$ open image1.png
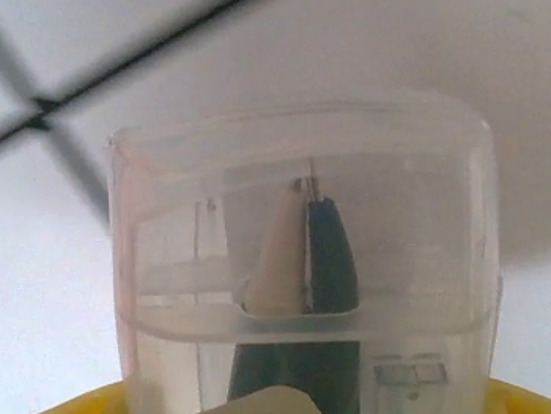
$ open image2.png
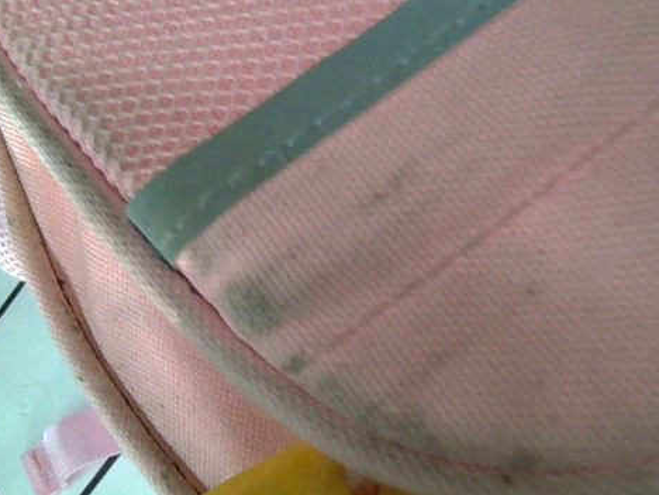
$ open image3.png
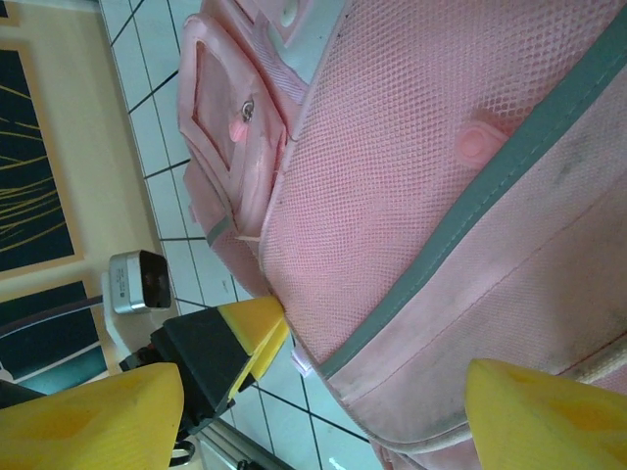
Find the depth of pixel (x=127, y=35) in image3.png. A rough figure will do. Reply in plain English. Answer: The range from the camera to pixel (x=127, y=35) in image3.png is 0.52 meters.
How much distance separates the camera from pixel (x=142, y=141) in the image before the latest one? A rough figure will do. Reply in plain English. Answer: Pixel (x=142, y=141) in the image before the latest one sits 0.07 meters from the camera.
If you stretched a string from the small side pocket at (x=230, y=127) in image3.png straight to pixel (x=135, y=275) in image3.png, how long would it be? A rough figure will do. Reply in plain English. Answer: The estimated distance from pixel (x=135, y=275) in image3.png to the small side pocket at (x=230, y=127) in image3.png is 0.12 meters.
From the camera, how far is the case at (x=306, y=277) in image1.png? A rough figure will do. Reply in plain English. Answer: The range from the camera to the case at (x=306, y=277) in image1.png is 0.08 meters.
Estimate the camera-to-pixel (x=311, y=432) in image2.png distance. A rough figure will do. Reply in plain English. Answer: The z-distance from the camera to pixel (x=311, y=432) in image2.png is 0.06 meters.
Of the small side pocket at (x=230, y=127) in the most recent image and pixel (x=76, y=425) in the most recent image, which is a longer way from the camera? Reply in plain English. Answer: Comparing pixel (x=76, y=425) in the most recent image and the small side pocket at (x=230, y=127) in the most recent image, the more distant object is the small side pocket at (x=230, y=127) in the most recent image.
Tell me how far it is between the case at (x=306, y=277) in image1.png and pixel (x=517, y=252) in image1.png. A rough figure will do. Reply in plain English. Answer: Between the case at (x=306, y=277) in image1.png and pixel (x=517, y=252) in image1.png, the distance is 0.05 meters.
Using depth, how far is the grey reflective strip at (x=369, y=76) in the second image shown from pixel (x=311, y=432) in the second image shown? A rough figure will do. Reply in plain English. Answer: A straight line from the grey reflective strip at (x=369, y=76) in the second image shown to pixel (x=311, y=432) in the second image shown would be 0.04 meters long.
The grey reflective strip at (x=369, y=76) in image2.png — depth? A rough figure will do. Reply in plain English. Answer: The depth of the grey reflective strip at (x=369, y=76) in image2.png is 0.07 meters.
